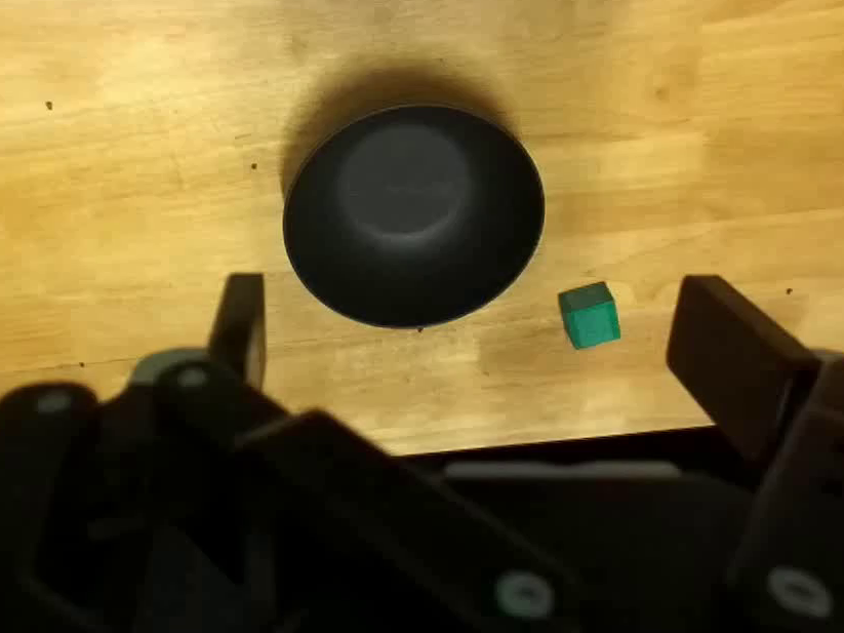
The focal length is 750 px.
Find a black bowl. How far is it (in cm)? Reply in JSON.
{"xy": [410, 212], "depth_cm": 54.8}
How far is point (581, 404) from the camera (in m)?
0.667
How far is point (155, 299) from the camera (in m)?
0.603
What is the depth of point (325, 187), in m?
0.520
